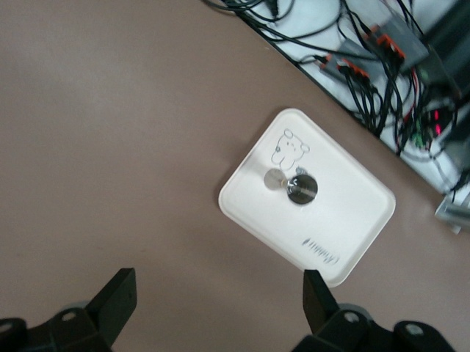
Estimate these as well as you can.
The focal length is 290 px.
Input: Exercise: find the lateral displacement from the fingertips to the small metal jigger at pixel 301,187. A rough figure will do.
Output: Right by 10cm.
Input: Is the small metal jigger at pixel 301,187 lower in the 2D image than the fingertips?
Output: No.
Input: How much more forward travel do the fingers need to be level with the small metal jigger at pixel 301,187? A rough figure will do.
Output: Around 24cm.
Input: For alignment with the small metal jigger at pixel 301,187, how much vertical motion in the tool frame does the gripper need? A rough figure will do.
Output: Up by 3cm.
